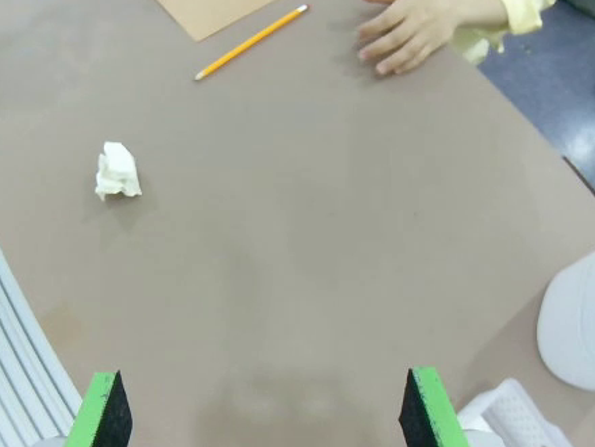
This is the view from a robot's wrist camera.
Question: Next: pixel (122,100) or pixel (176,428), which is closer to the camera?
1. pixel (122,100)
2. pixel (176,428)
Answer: 2.

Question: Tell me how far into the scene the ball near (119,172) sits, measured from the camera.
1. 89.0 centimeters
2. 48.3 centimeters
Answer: 2.

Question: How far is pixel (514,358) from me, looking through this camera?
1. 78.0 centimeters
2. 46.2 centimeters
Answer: 2.

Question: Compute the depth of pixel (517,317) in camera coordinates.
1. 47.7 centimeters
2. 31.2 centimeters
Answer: 1.

